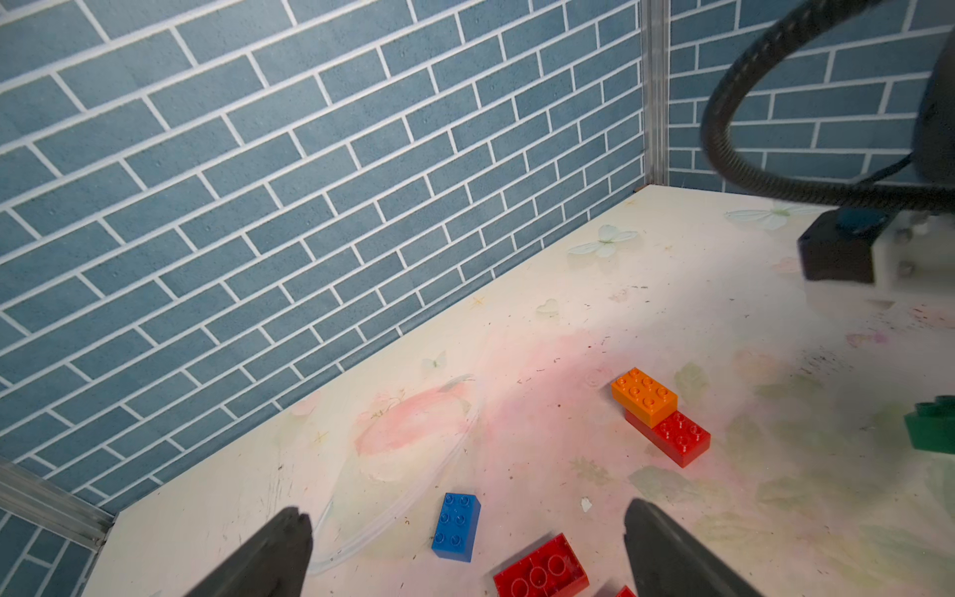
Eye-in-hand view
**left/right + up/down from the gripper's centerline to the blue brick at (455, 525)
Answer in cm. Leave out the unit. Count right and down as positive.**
(-1.0, +20.1)

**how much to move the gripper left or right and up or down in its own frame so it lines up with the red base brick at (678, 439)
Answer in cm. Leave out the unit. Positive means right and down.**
(+18.1, +12.6)

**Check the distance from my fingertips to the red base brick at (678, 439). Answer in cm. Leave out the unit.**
26.6

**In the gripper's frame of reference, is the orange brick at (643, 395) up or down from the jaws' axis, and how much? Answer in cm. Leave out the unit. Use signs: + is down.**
+10.8

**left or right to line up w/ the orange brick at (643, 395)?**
right

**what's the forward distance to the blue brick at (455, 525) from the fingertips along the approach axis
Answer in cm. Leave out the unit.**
12.8

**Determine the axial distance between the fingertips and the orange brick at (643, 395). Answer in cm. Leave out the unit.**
18.0

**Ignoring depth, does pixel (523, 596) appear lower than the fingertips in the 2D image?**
yes

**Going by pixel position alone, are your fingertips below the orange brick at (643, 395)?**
yes

